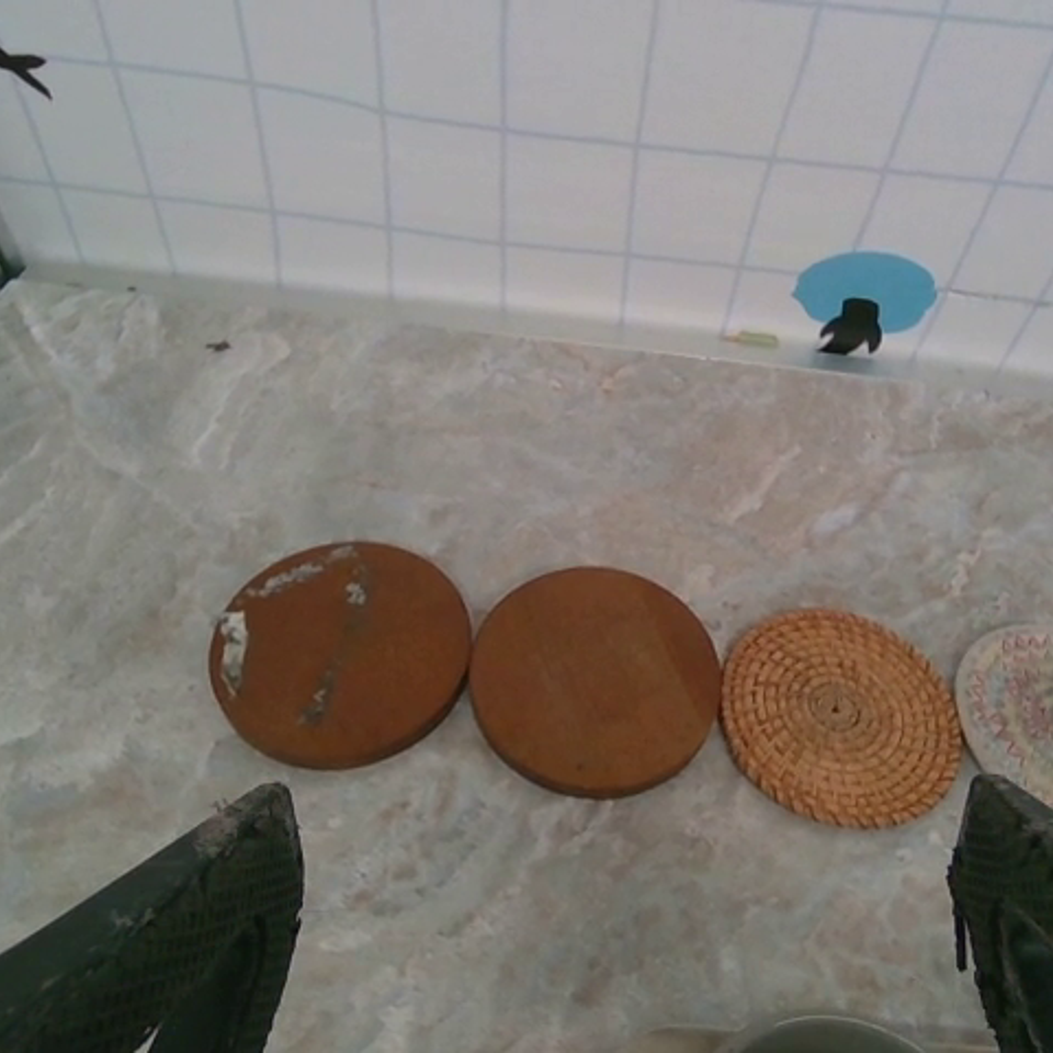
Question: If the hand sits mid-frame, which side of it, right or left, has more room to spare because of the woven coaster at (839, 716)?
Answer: left

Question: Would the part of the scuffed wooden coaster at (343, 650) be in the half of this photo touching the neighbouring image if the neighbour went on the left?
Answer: yes

